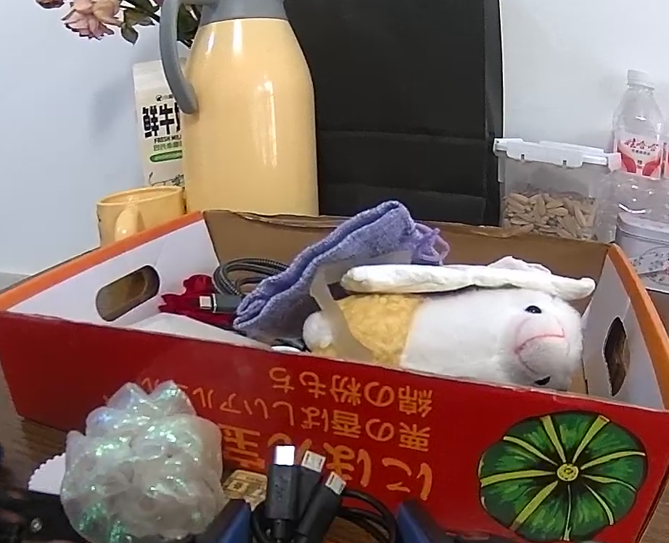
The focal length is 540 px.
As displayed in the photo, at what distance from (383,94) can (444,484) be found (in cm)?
48.6

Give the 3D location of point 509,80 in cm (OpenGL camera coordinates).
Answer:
(21.1, 24.5, -61.6)

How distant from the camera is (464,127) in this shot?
0.545 meters

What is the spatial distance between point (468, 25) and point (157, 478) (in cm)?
51.4

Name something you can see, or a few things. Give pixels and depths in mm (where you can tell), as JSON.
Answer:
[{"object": "red cardboard box", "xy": [151, 369], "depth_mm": 212}, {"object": "plush toy", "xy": [470, 333], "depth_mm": 205}, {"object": "iridescent crumpled wrap", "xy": [144, 470], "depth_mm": 165}, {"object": "black paper bag", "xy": [405, 93], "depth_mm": 568}, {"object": "coiled black multi-plug cable", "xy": [325, 514]}]

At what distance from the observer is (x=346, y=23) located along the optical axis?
1.905 ft

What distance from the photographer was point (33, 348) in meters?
0.242

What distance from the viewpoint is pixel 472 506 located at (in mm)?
180

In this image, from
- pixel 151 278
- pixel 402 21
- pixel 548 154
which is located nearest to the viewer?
pixel 151 278

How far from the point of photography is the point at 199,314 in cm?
33.9

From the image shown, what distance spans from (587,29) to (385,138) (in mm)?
289

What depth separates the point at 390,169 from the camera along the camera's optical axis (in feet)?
1.962

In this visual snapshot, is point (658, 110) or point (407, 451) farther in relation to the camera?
point (658, 110)

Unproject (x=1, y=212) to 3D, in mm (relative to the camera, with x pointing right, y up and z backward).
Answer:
(-793, 180, -1123)

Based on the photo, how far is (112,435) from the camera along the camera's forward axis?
0.568ft

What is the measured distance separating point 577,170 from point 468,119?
0.408 ft

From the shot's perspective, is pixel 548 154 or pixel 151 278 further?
pixel 548 154

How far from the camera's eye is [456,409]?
0.169 m
